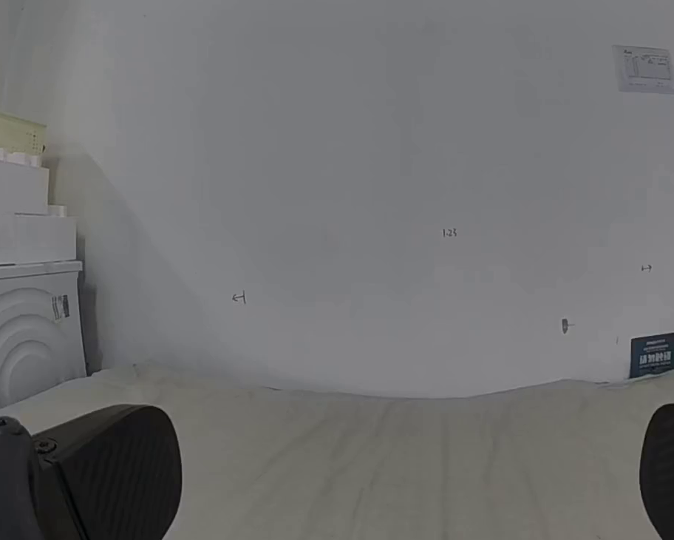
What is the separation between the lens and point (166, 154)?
134.7 centimetres

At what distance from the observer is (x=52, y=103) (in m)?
1.481

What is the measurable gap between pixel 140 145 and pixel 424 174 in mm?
1005

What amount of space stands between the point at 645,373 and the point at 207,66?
1.762 meters

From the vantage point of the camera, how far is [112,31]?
4.564ft

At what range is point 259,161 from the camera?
1.268 meters

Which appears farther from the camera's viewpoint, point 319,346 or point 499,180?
point 319,346

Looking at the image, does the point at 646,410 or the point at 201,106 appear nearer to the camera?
the point at 646,410

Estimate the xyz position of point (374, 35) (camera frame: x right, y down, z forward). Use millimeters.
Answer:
(97, -724, 1157)

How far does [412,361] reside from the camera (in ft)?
3.939

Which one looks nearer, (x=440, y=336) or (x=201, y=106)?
(x=440, y=336)

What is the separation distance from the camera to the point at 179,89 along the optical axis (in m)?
1.323

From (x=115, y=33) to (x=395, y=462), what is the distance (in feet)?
5.789

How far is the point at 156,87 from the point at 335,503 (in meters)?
1.401

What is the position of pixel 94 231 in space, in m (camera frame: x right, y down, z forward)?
(-0.925, -0.112, 1.443)

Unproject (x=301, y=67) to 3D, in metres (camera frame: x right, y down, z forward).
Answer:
(-0.130, -0.629, 1.217)

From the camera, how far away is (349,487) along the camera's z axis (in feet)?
2.295

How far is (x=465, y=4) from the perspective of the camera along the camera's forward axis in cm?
108.1

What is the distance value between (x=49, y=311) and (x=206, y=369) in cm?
55.9

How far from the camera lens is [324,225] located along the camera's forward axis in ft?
4.050

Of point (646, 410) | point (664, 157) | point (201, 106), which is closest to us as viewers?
point (646, 410)

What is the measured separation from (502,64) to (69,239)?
157.8 cm

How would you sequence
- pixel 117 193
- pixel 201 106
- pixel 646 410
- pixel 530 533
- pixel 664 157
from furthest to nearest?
pixel 117 193 > pixel 201 106 > pixel 664 157 > pixel 646 410 > pixel 530 533
